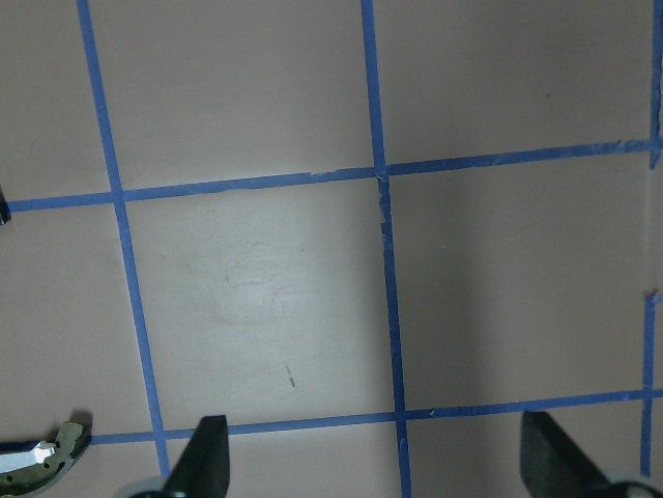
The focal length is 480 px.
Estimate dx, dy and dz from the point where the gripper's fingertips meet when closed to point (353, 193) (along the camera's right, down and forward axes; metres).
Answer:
(0.004, -0.107, 0.269)

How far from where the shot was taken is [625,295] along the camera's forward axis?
44.4 cm

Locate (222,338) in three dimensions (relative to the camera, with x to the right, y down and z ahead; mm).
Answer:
(-108, 86, 456)

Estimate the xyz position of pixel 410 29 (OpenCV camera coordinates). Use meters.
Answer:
(0.063, -0.184, 0.404)

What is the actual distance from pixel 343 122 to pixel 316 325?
7.36 inches

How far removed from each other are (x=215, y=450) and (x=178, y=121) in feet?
1.14

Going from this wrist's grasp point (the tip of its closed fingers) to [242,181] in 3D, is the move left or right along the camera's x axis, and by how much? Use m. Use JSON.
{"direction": "left", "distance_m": 0.095}

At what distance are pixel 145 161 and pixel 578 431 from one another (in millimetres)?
484

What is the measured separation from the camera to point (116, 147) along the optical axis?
0.42 meters

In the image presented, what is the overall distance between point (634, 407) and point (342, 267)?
12.49 inches

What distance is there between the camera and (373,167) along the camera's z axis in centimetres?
42.5

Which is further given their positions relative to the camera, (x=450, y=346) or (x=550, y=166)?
(x=450, y=346)

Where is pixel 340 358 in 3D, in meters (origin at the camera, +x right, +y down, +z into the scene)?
(0.004, 0.106, 0.459)

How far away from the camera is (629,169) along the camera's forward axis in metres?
0.42

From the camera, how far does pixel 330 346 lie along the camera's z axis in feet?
1.50

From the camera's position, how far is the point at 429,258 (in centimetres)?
44.0

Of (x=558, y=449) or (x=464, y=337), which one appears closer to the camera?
(x=558, y=449)

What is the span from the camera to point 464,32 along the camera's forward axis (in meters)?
0.40

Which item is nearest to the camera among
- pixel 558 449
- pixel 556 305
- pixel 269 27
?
pixel 558 449

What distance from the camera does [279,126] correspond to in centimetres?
41.9

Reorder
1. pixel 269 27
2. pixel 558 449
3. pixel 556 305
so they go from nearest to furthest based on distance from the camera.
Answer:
pixel 558 449
pixel 269 27
pixel 556 305

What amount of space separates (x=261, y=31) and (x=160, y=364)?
0.32 metres

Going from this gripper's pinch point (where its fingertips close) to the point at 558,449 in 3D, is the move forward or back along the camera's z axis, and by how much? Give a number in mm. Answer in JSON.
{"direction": "back", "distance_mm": 39}

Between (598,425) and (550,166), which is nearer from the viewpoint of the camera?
(550,166)

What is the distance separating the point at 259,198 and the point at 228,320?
0.390ft

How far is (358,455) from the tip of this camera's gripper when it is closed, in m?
0.35

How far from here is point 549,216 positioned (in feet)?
1.42
